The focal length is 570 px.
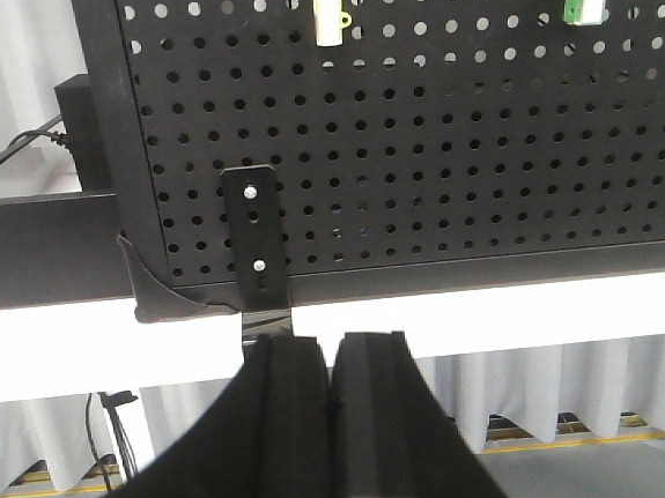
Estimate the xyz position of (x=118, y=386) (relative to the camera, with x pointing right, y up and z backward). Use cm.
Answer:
(-12.4, -8.0, -33.5)

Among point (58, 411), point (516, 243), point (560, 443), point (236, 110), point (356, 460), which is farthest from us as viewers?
point (560, 443)

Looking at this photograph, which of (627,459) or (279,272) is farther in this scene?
(627,459)

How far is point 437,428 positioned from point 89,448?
140.2 cm

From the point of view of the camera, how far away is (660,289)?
0.36 meters

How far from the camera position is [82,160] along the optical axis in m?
0.42

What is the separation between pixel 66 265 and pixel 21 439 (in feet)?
3.77

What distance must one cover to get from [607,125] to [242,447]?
12.13 inches

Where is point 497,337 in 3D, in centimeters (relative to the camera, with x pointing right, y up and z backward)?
(10.0, -5.4, -34.9)

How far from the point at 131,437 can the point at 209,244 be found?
438 mm

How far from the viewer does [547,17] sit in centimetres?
28.9

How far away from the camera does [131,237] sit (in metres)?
0.32

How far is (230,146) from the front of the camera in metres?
0.30

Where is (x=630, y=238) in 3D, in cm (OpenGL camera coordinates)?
(18.4, 0.7, -35.5)

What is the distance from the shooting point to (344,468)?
7.7 cm

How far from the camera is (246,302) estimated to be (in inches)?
13.54

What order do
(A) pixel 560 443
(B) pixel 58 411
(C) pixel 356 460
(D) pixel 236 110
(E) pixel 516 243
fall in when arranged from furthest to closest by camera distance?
(A) pixel 560 443
(B) pixel 58 411
(E) pixel 516 243
(D) pixel 236 110
(C) pixel 356 460

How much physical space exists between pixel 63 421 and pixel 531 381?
40.36 inches

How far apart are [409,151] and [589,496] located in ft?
3.90

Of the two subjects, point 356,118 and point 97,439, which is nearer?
point 356,118

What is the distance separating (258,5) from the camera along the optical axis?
279mm

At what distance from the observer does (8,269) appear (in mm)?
359
